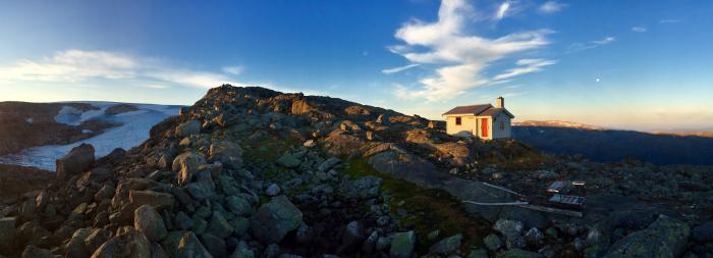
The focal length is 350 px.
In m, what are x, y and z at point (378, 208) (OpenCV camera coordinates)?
(1.08, 3.91, 17.23)

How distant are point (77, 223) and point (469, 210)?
52.5ft

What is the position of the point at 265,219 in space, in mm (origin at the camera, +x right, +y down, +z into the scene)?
(-3915, 3894, 15023)

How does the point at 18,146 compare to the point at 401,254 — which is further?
the point at 18,146

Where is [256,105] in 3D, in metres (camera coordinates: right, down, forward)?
(-12.82, -2.99, 44.69)

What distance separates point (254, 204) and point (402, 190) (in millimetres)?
7739

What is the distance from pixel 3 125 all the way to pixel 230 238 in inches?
2346

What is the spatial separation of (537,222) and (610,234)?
2369mm

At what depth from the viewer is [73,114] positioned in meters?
71.2

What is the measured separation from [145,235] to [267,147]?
1520 cm

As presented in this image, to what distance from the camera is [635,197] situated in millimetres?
15891

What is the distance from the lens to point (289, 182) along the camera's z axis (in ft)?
68.9

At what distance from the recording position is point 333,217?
55.7ft

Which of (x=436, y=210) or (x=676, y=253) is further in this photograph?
(x=436, y=210)

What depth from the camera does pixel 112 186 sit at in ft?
51.5

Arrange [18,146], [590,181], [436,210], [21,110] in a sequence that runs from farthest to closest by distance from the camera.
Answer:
[21,110] → [18,146] → [590,181] → [436,210]

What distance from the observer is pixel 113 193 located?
599 inches

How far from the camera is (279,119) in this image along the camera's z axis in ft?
113

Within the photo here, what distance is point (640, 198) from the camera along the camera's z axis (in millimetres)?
15703

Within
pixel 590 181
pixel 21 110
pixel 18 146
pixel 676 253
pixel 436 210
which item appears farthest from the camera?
pixel 21 110

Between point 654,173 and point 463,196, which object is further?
point 654,173

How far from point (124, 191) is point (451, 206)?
1407 cm

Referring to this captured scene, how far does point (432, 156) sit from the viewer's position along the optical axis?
25.0 metres
